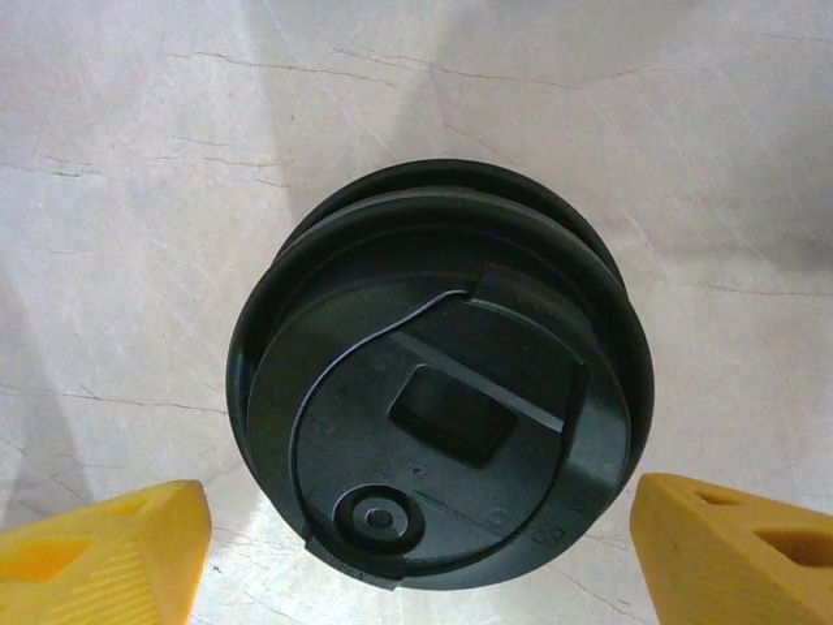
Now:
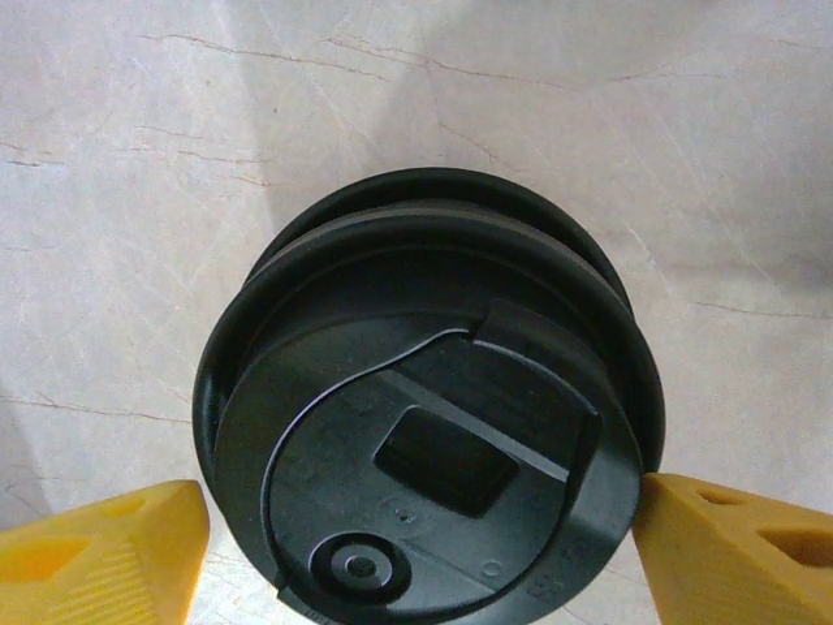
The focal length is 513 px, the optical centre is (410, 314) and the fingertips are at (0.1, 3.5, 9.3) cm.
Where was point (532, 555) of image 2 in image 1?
[534, 502]
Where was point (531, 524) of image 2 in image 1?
[532, 472]
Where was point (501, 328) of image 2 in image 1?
[495, 288]
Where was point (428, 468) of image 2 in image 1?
[437, 424]
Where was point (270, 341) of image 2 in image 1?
[293, 312]
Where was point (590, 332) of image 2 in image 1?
[579, 299]
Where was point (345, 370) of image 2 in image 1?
[361, 332]
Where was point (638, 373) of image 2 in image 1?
[624, 336]
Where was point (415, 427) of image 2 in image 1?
[424, 385]
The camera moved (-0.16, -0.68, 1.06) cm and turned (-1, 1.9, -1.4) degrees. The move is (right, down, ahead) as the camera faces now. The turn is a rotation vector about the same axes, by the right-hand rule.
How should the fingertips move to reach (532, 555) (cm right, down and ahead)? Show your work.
Same point in image 1: (534, 502)
Lens distortion: small
Without the rotation = (534, 502) rotated by (1, -1.9, 1.4) degrees = (511, 493)
Parallax in y = 493 - 555 = -62 px
Pixels from centre = 493 - 314 = 179 px
Depth = (focal length · move down - pixels from centre · move ahead) / parallax = (513 · (-0.68) - 179 · 1.06) / (-62) = (-348.84 - 189.74) / (-62) = -538.58 / (-62) = 8.7 cm
Right of the camera = (x - centre x) · depth / focal length = (532 - 410) · 8.7 / 513 = 2.1 cm
Down from the camera = (y - centre y) · depth / focal length = (555 - 314) · 8.7 / 513 = 4.1 cm
From the fingertips = (right, down, depth) - fingertips = (2.1, 4.1, 8.7) - (0.1, 3.5, 9.3) = (2.0, 0.6, -0.6) cm
Between the fingers? yes
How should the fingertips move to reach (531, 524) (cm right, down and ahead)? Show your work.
Same point in image 1: (532, 472)
Lens distortion: small
Without the rotation = (532, 472) rotated by (1, -1.9, 1.4) degrees = (510, 464)
Parallax in y = 464 - 524 = -60 px
Pixels from centre = 464 - 314 = 150 px
Depth = (focal length · move down - pixels from centre · move ahead) / parallax = (513 · (-0.68) - 150 · 1.06) / (-60) = (-348.84 - 159) / (-60) = -507.84 / (-60) = 8.5 cm
Right of the camera = (x - centre x) · depth / focal length = (531 - 410) · 8.5 / 513 = 2.0 cm
Down from the camera = (y - centre y) · depth / focal length = (524 - 314) · 8.5 / 513 = 3.5 cm
From the fingertips = (right, down, depth) - fingertips = (2.0, 3.5, 8.5) - (0.1, 3.5, 9.3) = (1.9, 0.0, -0.8) cm
Between the fingers? yes
